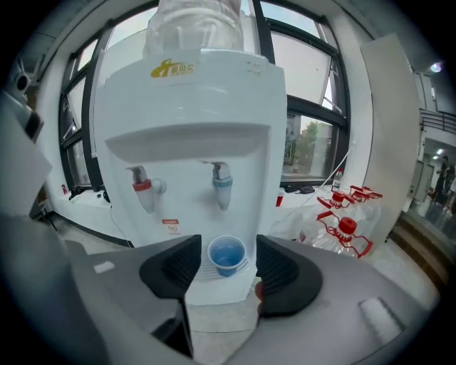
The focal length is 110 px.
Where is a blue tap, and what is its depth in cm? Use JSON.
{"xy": [221, 184], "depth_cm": 12.3}
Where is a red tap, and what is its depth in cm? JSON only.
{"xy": [142, 187], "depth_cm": 11.2}
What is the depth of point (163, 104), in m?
0.095
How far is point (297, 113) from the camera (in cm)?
68.7
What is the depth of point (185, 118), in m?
0.106
